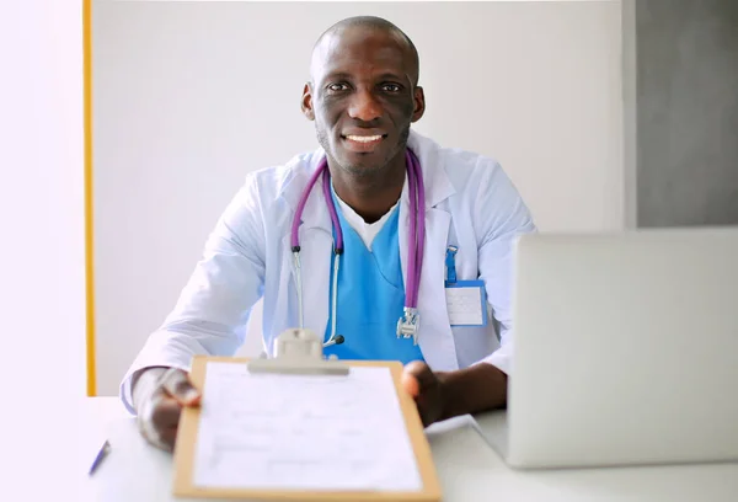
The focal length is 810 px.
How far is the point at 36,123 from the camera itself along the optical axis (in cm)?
127

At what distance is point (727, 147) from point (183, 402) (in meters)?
2.57

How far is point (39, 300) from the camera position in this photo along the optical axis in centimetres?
118

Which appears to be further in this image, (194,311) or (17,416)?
(194,311)

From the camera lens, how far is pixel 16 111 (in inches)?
46.0

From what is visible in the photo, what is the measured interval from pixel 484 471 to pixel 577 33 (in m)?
2.51

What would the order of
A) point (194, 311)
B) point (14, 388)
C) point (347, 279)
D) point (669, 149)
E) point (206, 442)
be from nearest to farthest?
point (206, 442) → point (14, 388) → point (194, 311) → point (347, 279) → point (669, 149)

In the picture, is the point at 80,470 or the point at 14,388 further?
the point at 14,388

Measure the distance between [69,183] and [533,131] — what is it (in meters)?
1.85

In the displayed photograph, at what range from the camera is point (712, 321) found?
0.82 m

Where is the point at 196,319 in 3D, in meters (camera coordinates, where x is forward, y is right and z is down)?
(1.36, -0.29, 0.11)

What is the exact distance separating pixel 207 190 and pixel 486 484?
7.62 feet

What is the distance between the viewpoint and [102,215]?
9.84 feet

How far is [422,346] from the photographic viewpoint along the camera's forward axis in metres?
1.58

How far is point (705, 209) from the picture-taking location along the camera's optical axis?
2898 millimetres

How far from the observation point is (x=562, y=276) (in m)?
0.80

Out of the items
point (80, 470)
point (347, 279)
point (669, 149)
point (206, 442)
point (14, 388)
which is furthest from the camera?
point (669, 149)

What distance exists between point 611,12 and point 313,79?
179 centimetres

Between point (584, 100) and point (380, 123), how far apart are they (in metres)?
1.71

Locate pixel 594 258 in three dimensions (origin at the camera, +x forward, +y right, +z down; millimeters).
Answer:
(799, 223, 8)

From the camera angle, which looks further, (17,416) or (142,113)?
(142,113)

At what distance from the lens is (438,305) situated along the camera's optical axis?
1562mm

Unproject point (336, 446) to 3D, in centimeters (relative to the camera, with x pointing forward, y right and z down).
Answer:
(76, -3, 18)
